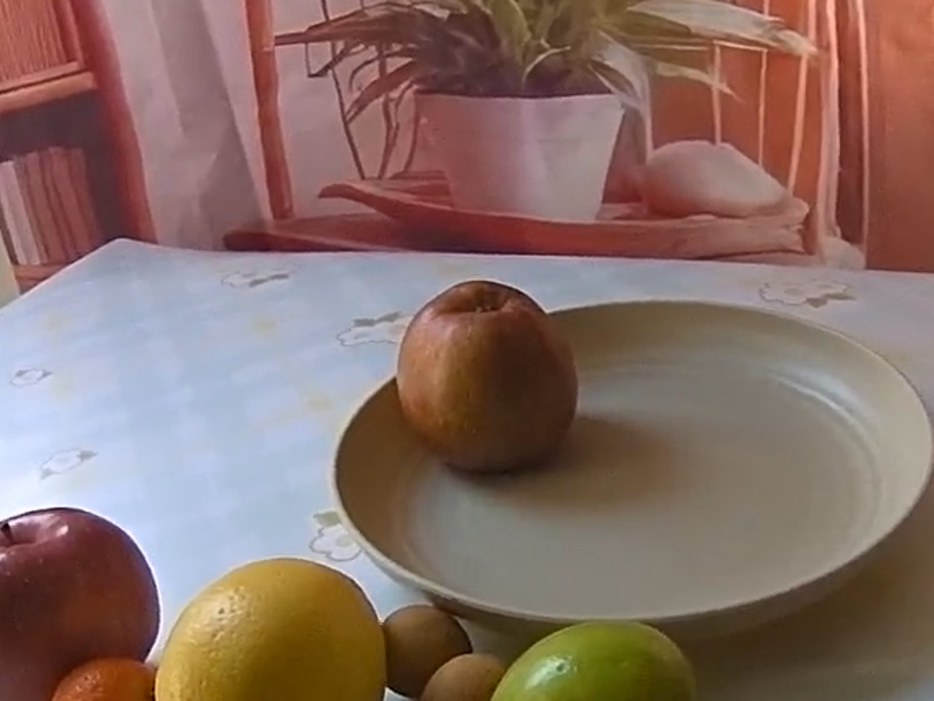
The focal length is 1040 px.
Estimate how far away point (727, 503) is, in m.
0.324
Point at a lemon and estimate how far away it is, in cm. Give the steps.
Position in the image: (283, 633)
Edge pixels: (168, 640), (381, 697)
Span in the image = sqrt((381 - 168)^2 + (697 - 640)^2) = 220 px
True span: about 5.3 cm
Distance = focal length * true span / span in the image = 1040 * 5.3 / 220 = 25.1 cm
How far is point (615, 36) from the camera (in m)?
0.570
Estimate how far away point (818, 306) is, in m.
0.455
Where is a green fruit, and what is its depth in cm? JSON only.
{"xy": [590, 671], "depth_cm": 21.5}
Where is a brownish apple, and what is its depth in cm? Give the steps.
Position in the image: (484, 365)
Edge pixels: (487, 281), (487, 472)
Span in the image = 472 - 281 = 191 px
True span: about 6.6 cm
Distance = focal length * true span / span in the image = 1040 * 6.6 / 191 = 35.9 cm
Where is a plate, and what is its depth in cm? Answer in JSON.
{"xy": [737, 465], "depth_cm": 34.1}
